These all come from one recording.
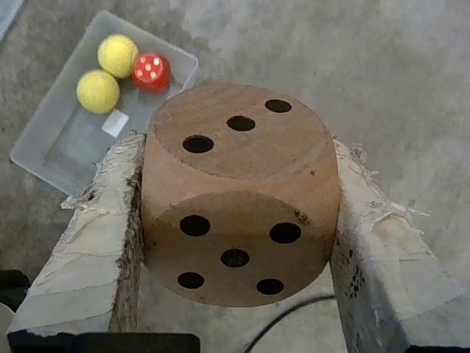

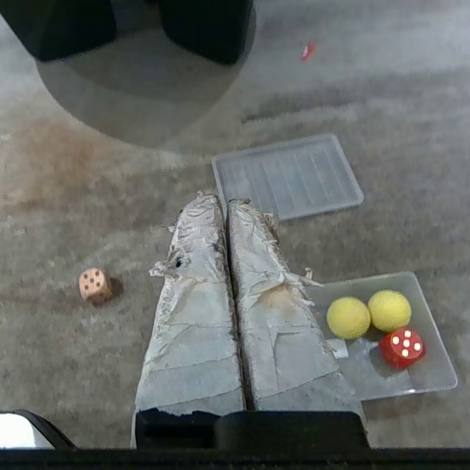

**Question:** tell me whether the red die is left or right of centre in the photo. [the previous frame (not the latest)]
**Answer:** Left

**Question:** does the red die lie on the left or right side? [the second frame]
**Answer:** Right

